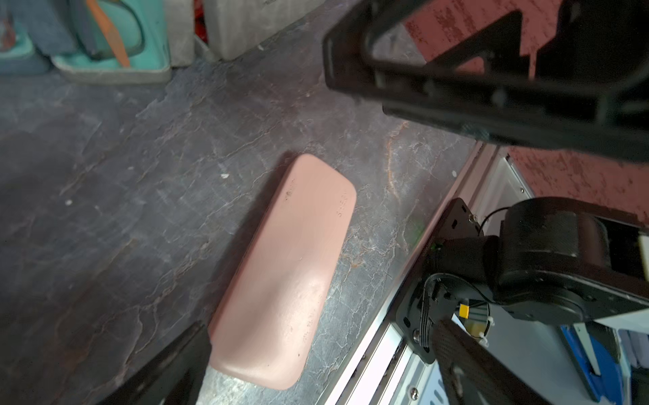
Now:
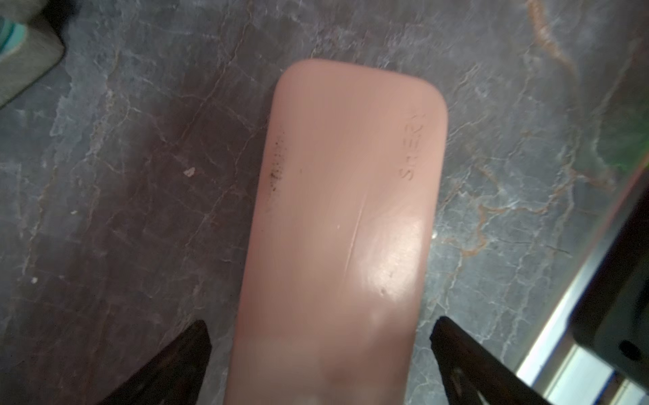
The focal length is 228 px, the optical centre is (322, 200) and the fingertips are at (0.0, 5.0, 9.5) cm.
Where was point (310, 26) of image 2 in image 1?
[307, 137]
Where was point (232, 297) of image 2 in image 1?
[226, 257]
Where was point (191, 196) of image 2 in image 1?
[221, 189]
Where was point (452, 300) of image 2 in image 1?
[343, 288]
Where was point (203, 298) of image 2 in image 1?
[207, 252]
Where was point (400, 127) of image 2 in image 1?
[339, 195]
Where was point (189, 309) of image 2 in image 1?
[194, 257]
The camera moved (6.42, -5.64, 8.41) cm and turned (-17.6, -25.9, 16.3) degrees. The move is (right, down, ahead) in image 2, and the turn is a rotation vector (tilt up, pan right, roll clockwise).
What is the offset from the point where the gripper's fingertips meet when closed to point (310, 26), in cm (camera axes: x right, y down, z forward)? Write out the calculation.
Match in image 1: (307, 137)
Lens distortion: small
Corrected for the turn = (307, 137) rotated by (17.6, 25.9, -16.3) degrees = (386, 37)
Parallax in x = 386 - 310 = 76 px
Pixels from centre = 386 - 322 = 64 px
Depth = (focal length * move right - pixels from centre * move ahead) / parallax = (228 * 6.42 - 64 * 8.41) / 76 = (1463.76 - 538.24) / 76 = 925.52 / 76 = 12.2 cm
Right of the camera ≈ -0.6 cm
Down from the camera ≈ -8.8 cm
From the fingertips = (right, down, depth) - fingertips = (-0.6, -8.8, 12.2) - (0.0, 5.0, 9.5) = (-0.6, -13.8, 2.7) cm
Between the fingers? no
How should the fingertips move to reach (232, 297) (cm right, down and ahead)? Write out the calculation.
Match in image 1: (226, 257)
Lens distortion: small
Corrected for the turn = (226, 257) rotated by (17.6, 25.9, -16.3) degrees = (343, 192)
Parallax in x = 343 - 232 = 111 px
Pixels from centre = 343 - 322 = 21 px
Depth = (focal length * move right - pixels from centre * move ahead) / parallax = (228 * 6.42 - 21 * 8.41) / 111 = (1463.76 - 176.61) / 111 = 1287.15 / 111 = 11.6 cm
Right of the camera ≈ -4.5 cm
Down from the camera ≈ 4.6 cm
From the fingertips = (right, down, depth) - fingertips = (-4.5, 4.6, 11.6) - (0.0, 5.0, 9.5) = (-4.5, -0.4, 2.1) cm
Between the fingers? no
